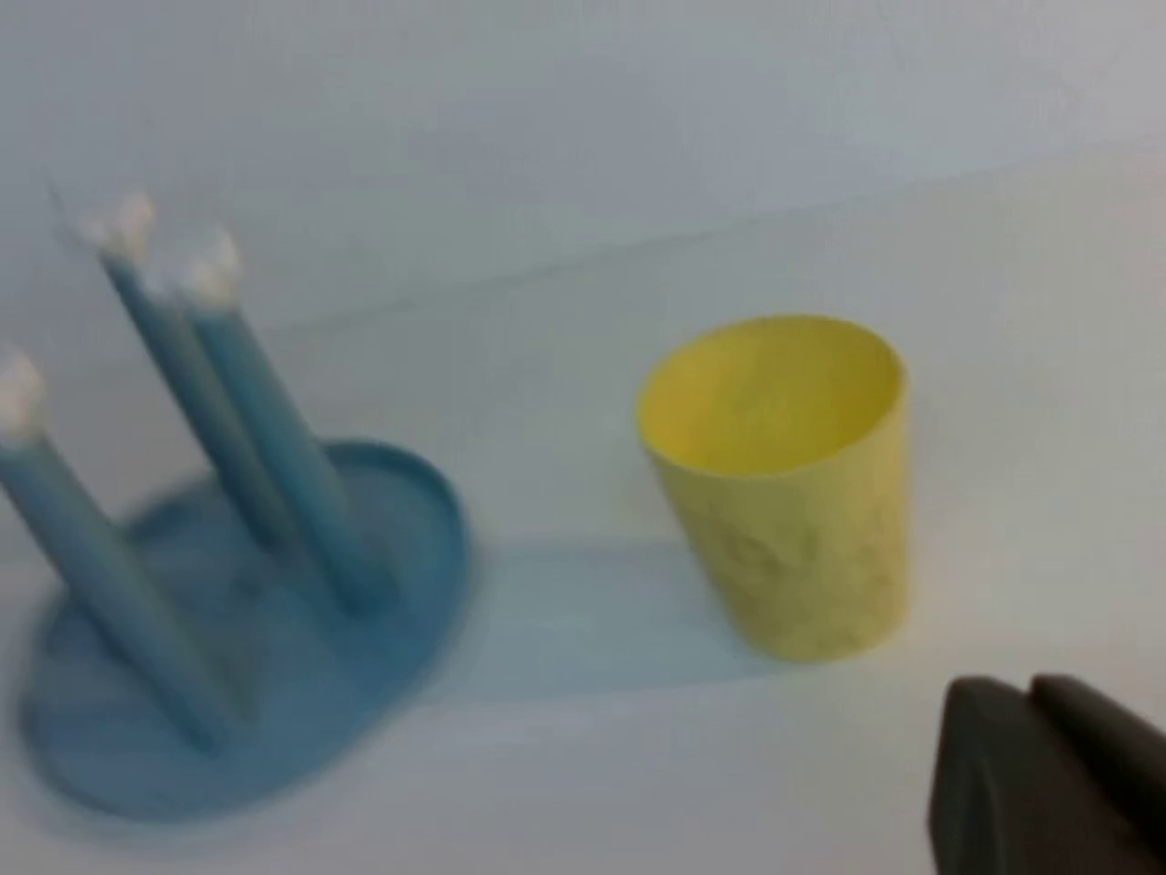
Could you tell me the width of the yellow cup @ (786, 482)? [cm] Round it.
7

